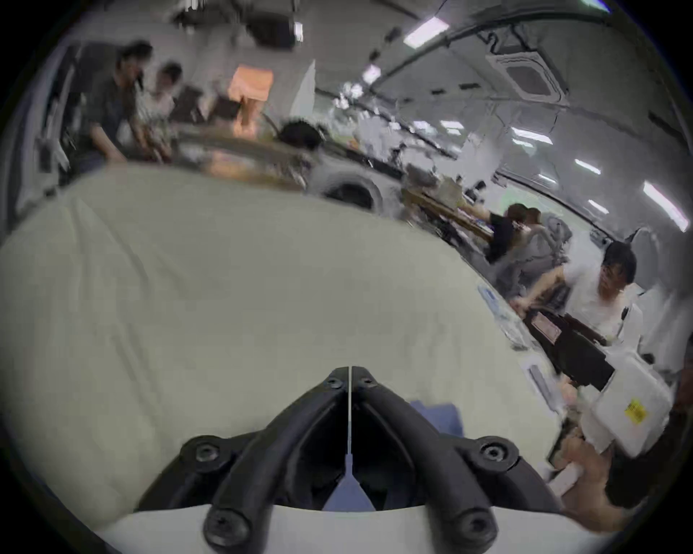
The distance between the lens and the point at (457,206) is 140.0 centimeters.
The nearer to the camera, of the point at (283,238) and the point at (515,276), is the point at (283,238).
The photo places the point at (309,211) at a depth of 70.2 centimeters.
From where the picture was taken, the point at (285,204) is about 67.4 centimeters away.
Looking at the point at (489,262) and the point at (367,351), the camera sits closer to the point at (367,351).
